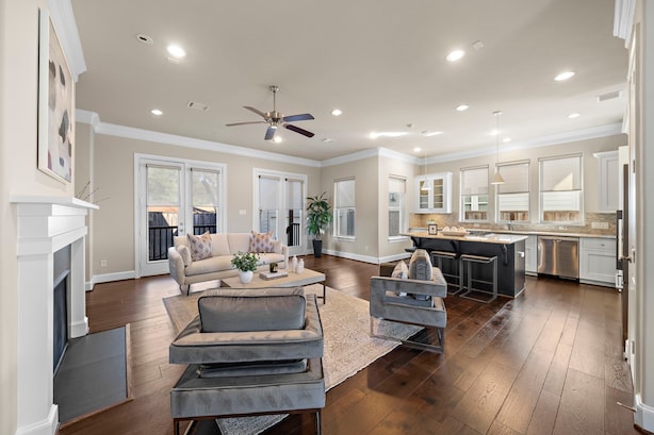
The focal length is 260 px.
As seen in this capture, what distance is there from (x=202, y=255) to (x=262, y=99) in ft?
9.24

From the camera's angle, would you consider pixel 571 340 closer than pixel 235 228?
Yes

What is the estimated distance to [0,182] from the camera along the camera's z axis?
1188 mm

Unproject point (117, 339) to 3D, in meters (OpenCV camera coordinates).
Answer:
(-2.19, 1.28, 2.69)

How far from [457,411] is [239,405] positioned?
144 cm

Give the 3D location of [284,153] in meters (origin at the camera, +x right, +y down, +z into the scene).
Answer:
(-1.16, -1.75, 7.04)

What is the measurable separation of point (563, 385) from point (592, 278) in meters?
3.95

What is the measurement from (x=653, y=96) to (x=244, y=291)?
2.66m

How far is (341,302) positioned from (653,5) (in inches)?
146

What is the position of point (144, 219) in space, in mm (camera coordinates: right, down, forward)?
(-3671, 39, 5149)

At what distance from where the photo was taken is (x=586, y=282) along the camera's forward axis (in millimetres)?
4792

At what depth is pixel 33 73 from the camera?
1539mm

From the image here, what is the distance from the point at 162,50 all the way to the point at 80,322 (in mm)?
2991

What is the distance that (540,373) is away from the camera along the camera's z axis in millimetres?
2195

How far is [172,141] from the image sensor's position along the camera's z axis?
17.7 feet

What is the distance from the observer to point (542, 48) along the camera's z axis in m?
2.56

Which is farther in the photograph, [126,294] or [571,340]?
[126,294]

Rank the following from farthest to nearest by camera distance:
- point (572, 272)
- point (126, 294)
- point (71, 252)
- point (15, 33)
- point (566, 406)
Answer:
point (572, 272) > point (126, 294) > point (71, 252) > point (566, 406) > point (15, 33)

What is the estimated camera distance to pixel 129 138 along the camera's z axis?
4.94 metres

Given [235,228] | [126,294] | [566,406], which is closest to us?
[566,406]

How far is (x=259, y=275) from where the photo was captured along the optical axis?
3.67m

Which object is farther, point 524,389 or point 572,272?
point 572,272

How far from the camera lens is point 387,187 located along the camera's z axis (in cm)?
676
